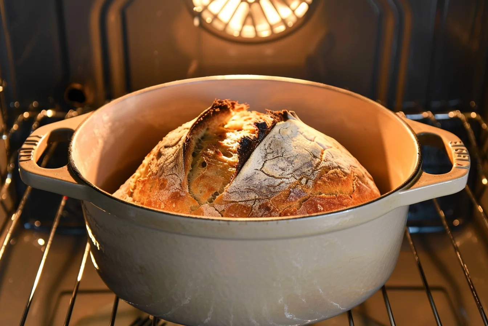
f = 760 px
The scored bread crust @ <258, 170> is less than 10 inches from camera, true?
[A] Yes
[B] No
B
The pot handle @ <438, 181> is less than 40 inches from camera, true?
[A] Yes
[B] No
A
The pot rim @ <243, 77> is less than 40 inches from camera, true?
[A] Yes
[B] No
A
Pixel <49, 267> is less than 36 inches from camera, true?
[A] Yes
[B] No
A
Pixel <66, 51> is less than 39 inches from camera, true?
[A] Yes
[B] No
A
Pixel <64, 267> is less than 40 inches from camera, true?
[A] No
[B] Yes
B
